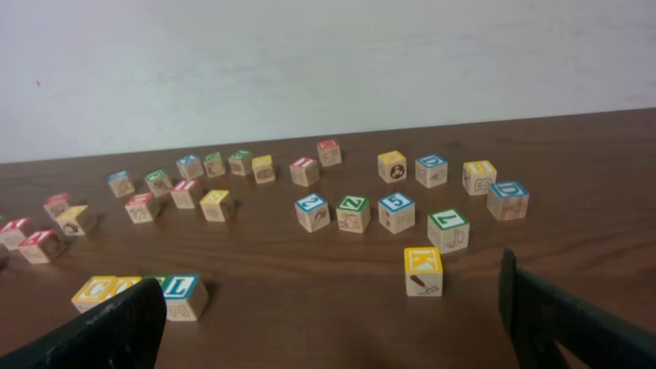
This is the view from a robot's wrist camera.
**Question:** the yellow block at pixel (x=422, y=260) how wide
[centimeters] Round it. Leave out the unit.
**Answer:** 3

